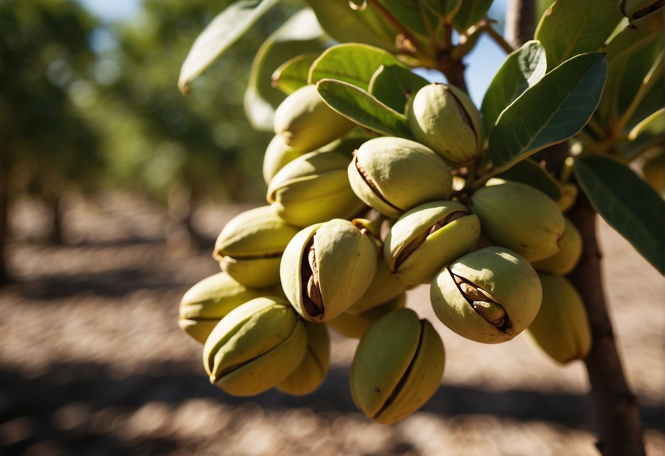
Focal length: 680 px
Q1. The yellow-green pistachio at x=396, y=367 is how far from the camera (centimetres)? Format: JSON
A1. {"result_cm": 15.1}

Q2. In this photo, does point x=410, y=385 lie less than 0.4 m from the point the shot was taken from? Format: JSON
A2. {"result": true}

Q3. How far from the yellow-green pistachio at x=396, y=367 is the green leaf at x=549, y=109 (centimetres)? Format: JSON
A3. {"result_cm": 6.5}

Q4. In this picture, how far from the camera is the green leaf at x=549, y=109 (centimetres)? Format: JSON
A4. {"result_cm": 14.6}

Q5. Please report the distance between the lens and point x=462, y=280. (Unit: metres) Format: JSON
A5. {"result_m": 0.138}

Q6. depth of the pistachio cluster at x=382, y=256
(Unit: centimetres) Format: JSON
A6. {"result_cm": 16.0}

